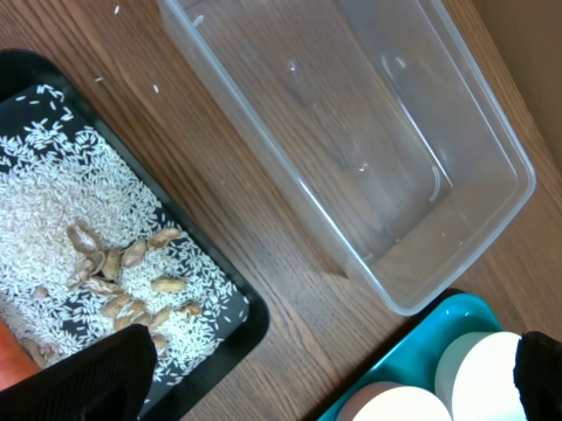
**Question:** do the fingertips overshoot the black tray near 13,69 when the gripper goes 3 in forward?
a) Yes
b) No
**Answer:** b) No

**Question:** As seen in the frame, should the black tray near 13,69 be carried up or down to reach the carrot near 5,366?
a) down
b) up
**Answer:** a) down

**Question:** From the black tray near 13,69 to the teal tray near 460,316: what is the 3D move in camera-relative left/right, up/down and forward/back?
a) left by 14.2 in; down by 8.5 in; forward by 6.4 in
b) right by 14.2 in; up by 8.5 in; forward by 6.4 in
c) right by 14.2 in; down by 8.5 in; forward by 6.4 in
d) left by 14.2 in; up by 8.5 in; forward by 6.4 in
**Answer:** c) right by 14.2 in; down by 8.5 in; forward by 6.4 in

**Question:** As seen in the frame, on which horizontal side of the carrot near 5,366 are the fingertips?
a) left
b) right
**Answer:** b) right

